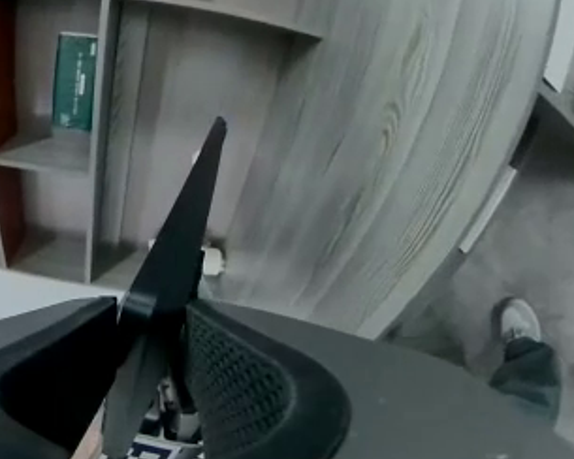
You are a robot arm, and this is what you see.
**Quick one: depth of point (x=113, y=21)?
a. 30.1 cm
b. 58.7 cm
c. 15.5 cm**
a

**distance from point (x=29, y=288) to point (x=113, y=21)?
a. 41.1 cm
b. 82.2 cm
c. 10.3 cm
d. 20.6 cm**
b

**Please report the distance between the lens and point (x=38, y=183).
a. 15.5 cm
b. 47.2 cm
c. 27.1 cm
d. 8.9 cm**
b

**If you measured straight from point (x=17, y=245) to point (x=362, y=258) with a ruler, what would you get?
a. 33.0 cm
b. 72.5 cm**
b

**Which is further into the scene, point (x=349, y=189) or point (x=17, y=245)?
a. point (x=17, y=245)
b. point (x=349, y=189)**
a

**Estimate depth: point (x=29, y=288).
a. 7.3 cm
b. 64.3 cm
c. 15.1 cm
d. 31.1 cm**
b

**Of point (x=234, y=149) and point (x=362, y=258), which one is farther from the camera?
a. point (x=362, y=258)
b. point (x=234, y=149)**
b

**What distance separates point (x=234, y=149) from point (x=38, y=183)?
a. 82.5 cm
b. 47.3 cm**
b

